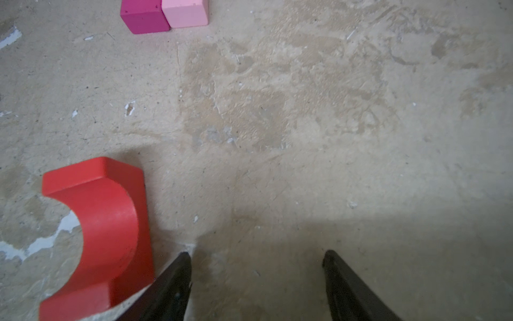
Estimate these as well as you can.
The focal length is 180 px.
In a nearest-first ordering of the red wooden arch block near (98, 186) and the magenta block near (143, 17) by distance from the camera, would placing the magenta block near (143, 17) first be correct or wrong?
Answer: wrong
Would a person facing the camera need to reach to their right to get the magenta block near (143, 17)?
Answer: yes
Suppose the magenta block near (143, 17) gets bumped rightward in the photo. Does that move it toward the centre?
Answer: yes
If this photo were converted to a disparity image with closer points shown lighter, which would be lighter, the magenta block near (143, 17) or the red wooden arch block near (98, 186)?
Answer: the red wooden arch block
